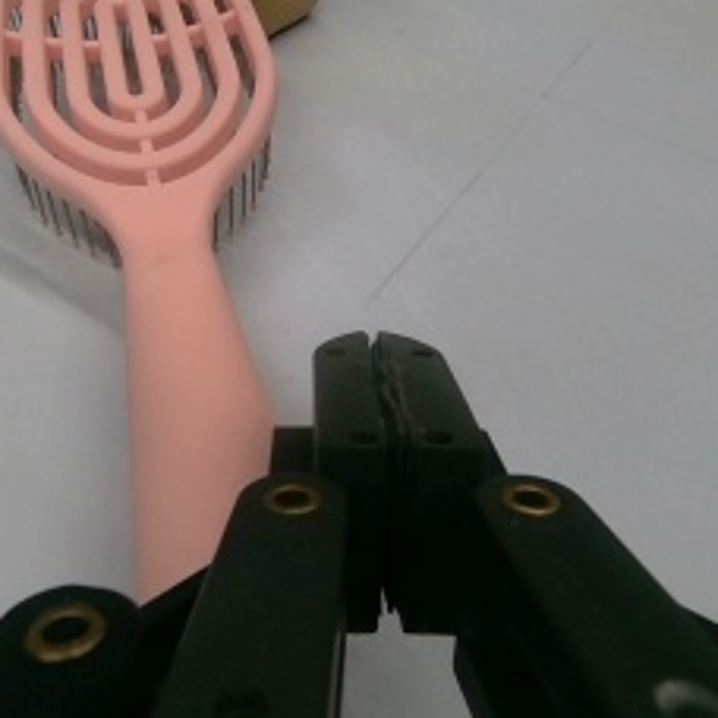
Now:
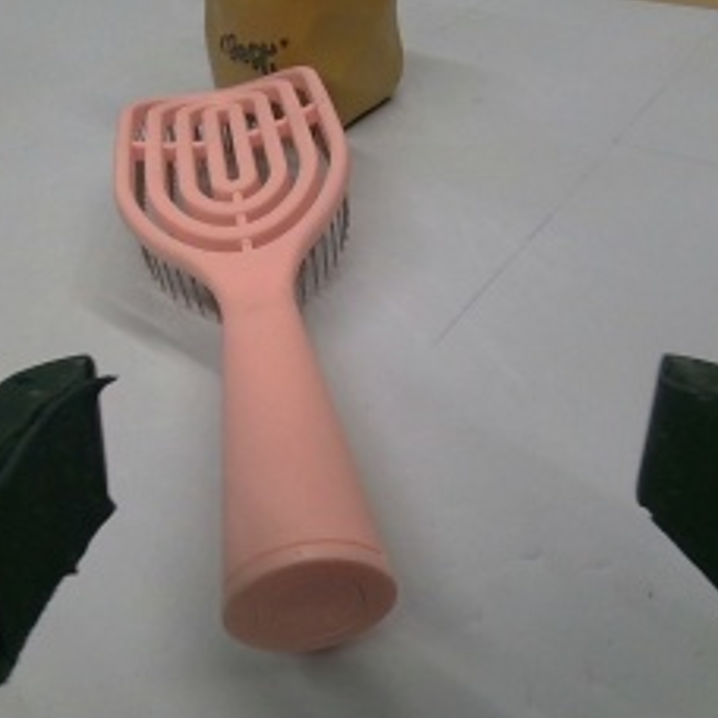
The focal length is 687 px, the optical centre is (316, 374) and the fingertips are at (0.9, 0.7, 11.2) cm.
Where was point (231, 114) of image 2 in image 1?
[131, 11]
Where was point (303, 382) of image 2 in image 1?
[230, 358]
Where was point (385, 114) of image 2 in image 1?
[304, 34]
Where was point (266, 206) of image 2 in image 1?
[176, 132]
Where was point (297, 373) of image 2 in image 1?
[217, 340]
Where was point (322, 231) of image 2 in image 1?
[243, 170]
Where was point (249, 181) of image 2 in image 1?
[156, 99]
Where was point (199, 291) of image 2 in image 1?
[91, 228]
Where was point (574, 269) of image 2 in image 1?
[506, 233]
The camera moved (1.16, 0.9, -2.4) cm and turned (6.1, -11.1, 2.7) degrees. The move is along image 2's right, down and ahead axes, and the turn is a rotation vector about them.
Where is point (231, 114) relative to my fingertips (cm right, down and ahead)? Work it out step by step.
Same point in image 1: (131, 11)
Lens distortion: small
With the camera's turn undone = (131, 11) rotated by (-6.1, 11.1, -2.7) degrees = (260, 115)
Parallax in x = 260 − 231 = 29 px
Pixels from centre = 260 − 316 = -56 px
Depth = (focal length × move right − pixels from centre × move ahead) / parallax = (687 × 1.16 − (-56) × (-2.4)) / 29 = (796.92 − 134.4) / 29 = 662.52 / 29 = 22.8 cm
Right of the camera = (x − centre x) × depth / focal length = (231 − 316) × 22.8 / 687 = -2.8 cm
Down from the camera = (y − centre y) × depth / focal length = (114 − 374) × 22.8 / 687 = -8.6 cm
From the fingertips = (right, down, depth) − fingertips = (-2.8, -8.6, 22.8) − (0.9, 0.7, 11.2) = (-3.7, -9.3, 11.6) cm
Would the fingertips close on that exact spot? no
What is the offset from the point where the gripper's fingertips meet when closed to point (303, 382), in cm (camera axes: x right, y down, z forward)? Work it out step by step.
Same point in image 1: (230, 358)
Lens distortion: small
With the camera's turn undone = (230, 358) rotated by (-6.1, 11.1, -2.7) degrees = (365, 432)
Parallax in x = 365 − 303 = 62 px
Pixels from centre = 365 − 316 = 49 px
Depth = (focal length × move right − pixels from centre × move ahead) / parallax = (687 × 1.16 − 49 × (-2.4)) / 62 = (796.92 − (-117.6)) / 62 = 914.52 / 62 = 14.8 cm
Right of the camera = (x − centre x) × depth / focal length = (303 − 316) × 14.8 / 687 = -0.3 cm
Down from the camera = (y − centre y) × depth / focal length = (382 − 374) × 14.8 / 687 = 0.2 cm
From the fingertips = (right, down, depth) − fingertips = (-0.3, 0.2, 14.8) − (0.9, 0.7, 11.2) = (-1.2, -0.5, 3.6) cm
Would the fingertips close on that exact spot? no
